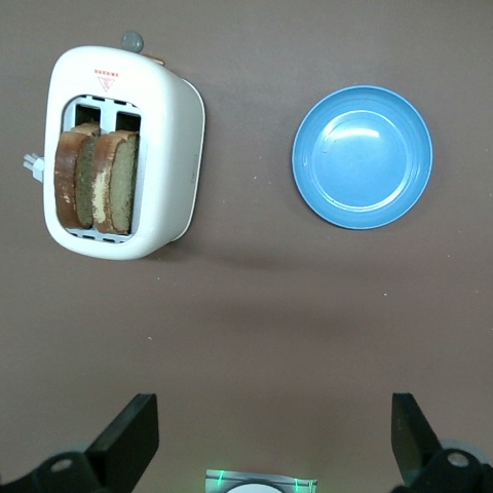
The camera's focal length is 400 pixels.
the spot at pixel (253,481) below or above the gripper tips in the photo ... below
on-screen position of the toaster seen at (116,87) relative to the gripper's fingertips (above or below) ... above
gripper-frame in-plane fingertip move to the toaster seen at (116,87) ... 17.7 cm left / 20.6 cm up
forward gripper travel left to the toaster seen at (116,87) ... 25.4 cm
